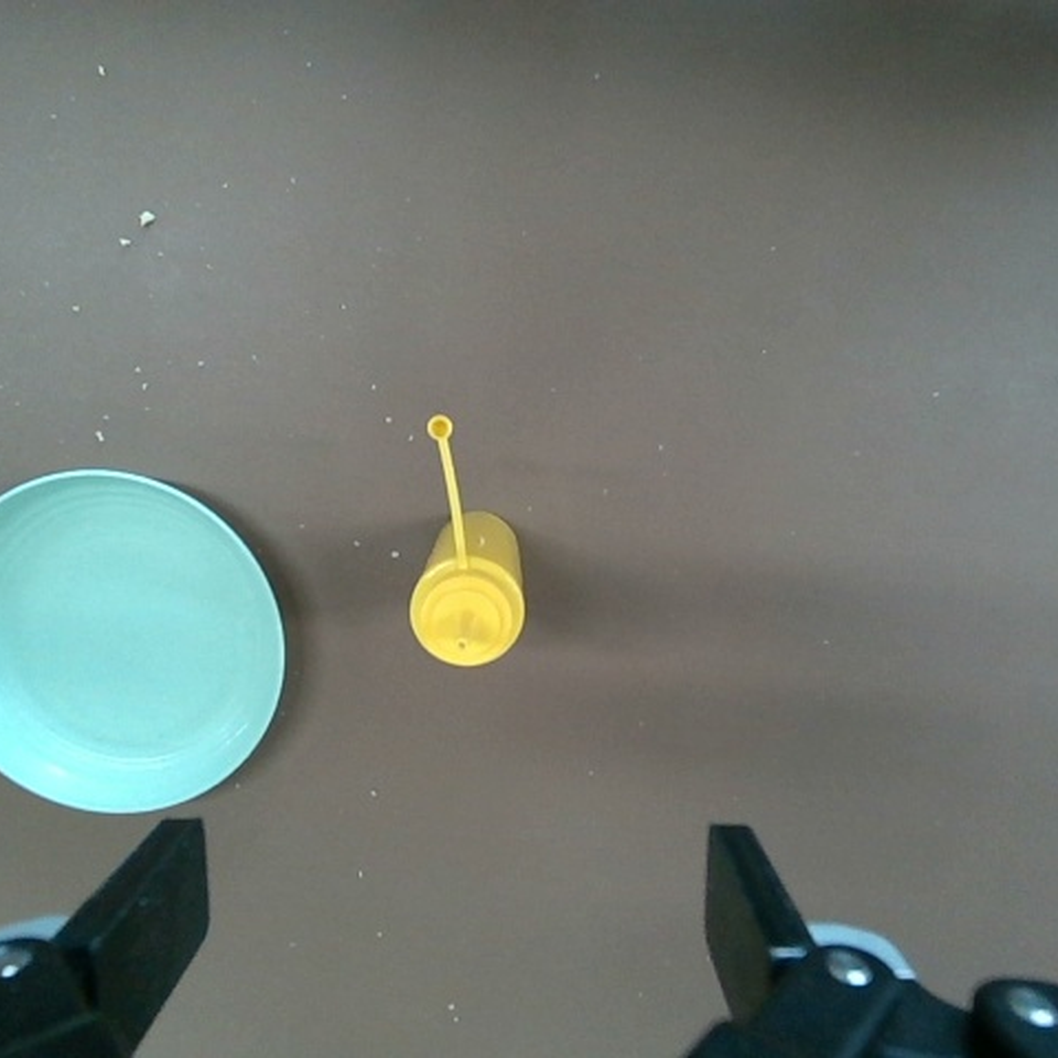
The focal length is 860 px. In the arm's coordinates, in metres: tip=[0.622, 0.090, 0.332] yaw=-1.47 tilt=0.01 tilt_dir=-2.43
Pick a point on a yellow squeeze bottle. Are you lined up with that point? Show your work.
Yellow squeeze bottle: at (468, 605)
Going straight down, the gripper lands at: (487, 622)
Error right in the image ≈ -0.007 m
Error up in the image ≈ 0.008 m
Image right, in the arm's axes = (cos(yaw), sin(yaw)) = (cos(-1.47), sin(-1.47)) = (0.101, -0.995)
Image up, in the arm's axes = (-sin(yaw), cos(yaw)) = (0.995, 0.101)
Move = error right * image right + error up * image up = -0.007 * (0.101, -0.995) + 0.008 * (0.995, 0.101) = (0.007, 0.008) m
Target = tip + move = (0.622, 0.090) + (0.007, 0.008) = (0.629, 0.098) m
Length of the move = sqrt(0.007^2 + 0.008^2) = 0.011 m
Lined up (within 0.02 m)? 0.011 < 0.02, so yes
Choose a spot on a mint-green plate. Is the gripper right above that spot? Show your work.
Mint-green plate: at (106, 640)
Going straight down, the gripper lands at: (487, 622)
Error right in the image ≈ -0.225 m
Error up in the image ≈ -0.042 m
Image right, in the arm's axes = (cos(yaw), sin(yaw)) = (cos(-1.47), sin(-1.47)) = (0.101, -0.995)
Image up, in the arm's axes = (-sin(yaw), cos(yaw)) = (0.995, 0.101)
Move = error right * image right + error up * image up = -0.225 * (0.101, -0.995) + (-0.042) * (0.995, 0.101) = (-0.065, 0.220) m
Target = tip + move = (0.622, 0.090) + (-0.065, 0.220) = (0.557, 0.310) m
Length of the move = sqrt((-0.065)^2 + 0.220^2) = 0.229 m
Lined up (within 0.02 m)? 0.229 >= 0.02, so no
